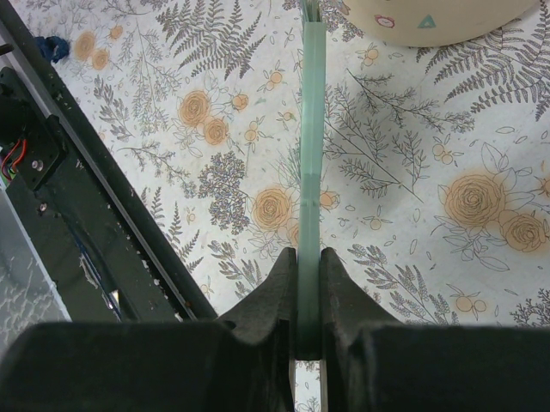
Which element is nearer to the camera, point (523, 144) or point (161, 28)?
point (523, 144)

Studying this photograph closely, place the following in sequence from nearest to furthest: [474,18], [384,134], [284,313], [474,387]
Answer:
[474,387] → [284,313] → [474,18] → [384,134]

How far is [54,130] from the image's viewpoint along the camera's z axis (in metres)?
0.503

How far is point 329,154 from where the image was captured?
32.6 centimetres

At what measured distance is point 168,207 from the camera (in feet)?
1.326

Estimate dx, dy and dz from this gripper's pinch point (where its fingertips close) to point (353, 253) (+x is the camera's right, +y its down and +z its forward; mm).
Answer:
(52, 20, 156)

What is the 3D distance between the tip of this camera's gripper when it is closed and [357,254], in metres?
0.165

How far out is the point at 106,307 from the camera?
1.382 feet

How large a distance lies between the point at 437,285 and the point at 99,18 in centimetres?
51.5

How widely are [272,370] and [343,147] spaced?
0.273 metres

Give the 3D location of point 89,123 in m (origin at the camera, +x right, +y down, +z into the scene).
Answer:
(-0.228, -0.103, 0.484)

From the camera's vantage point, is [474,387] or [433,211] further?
[433,211]

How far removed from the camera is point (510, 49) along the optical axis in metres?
0.268

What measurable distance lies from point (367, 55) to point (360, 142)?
0.079 meters

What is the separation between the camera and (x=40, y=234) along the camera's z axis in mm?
489

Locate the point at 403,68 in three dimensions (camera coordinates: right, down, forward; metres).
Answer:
(0.109, -0.117, 0.305)

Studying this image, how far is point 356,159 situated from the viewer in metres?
0.314

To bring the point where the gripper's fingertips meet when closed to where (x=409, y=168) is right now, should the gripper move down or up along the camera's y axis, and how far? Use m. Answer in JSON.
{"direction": "up", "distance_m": 0.050}

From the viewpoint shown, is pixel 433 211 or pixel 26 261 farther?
pixel 26 261

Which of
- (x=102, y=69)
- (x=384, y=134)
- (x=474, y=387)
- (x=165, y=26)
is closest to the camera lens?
(x=474, y=387)

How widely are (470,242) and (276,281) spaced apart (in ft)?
0.705

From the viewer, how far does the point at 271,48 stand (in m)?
0.370

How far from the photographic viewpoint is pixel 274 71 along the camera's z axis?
0.364m

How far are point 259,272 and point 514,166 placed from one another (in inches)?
8.95

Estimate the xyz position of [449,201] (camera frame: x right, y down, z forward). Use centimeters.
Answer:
(13.4, -0.4, 27.4)

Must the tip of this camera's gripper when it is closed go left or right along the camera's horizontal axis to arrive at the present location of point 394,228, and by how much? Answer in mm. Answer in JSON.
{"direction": "right", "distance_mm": 82}

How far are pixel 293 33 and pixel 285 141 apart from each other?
0.355ft
